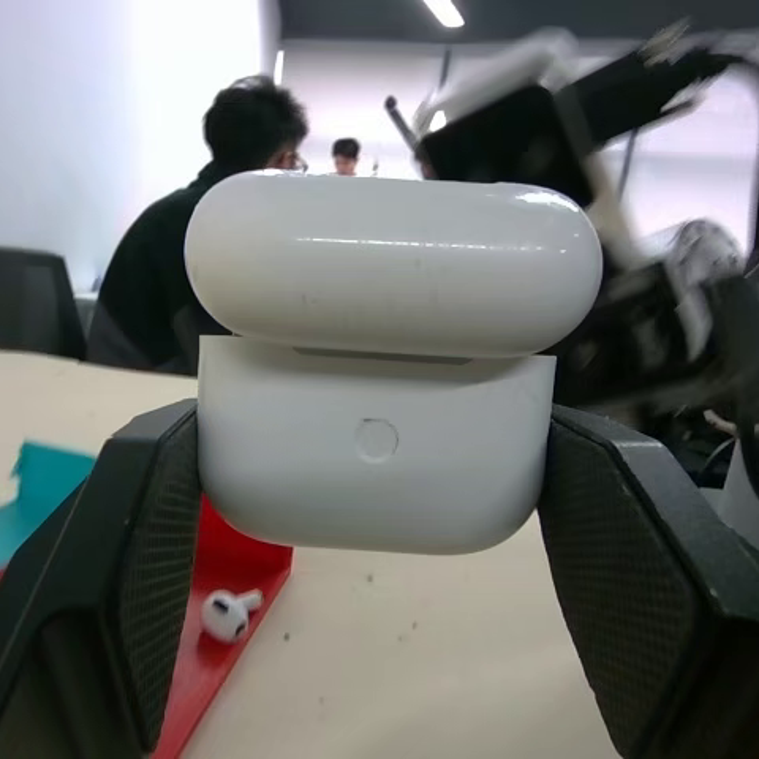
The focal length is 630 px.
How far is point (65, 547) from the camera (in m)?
0.06
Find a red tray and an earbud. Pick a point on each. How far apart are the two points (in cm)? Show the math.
Red tray: at (207, 664), depth: about 29.0 cm
Earbud: at (225, 609), depth: about 30.9 cm
Gap across the image: about 2.0 cm
Depth gap = 30.9 - 29.0 = 1.9 cm
Total distance = sqrt(gap across the image^2 + depth gap^2) = sqrt(2.0^2 + 1.9^2) = 2.8 cm
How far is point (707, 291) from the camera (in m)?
0.17
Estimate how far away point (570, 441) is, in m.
0.09
